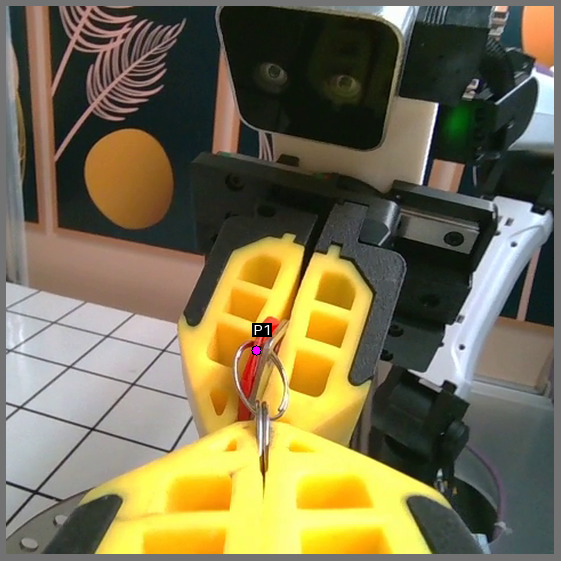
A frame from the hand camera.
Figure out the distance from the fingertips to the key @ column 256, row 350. 2.4 centimetres
